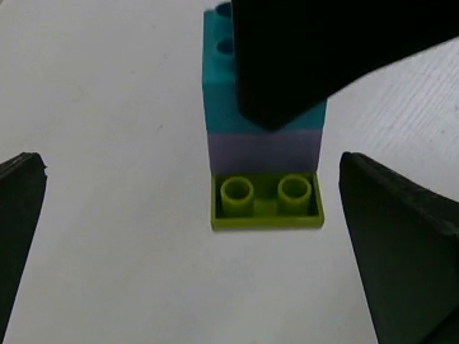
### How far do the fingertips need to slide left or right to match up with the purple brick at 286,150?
2.7 centimetres right to line up with the purple brick at 286,150.

